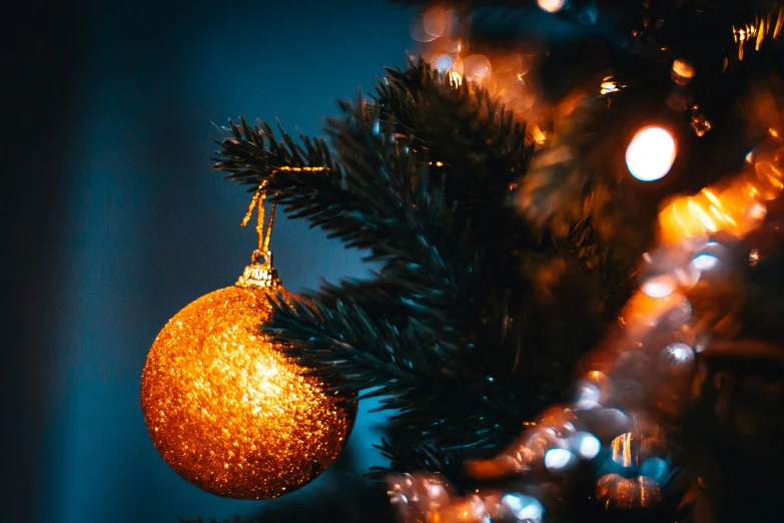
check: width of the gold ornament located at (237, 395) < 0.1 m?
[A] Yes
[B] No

A

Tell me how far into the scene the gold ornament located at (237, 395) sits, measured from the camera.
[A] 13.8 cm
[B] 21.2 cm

B

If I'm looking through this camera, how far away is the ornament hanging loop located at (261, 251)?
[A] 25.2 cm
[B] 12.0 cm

A

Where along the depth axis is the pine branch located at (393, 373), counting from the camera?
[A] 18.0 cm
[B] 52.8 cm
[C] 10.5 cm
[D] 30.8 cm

A

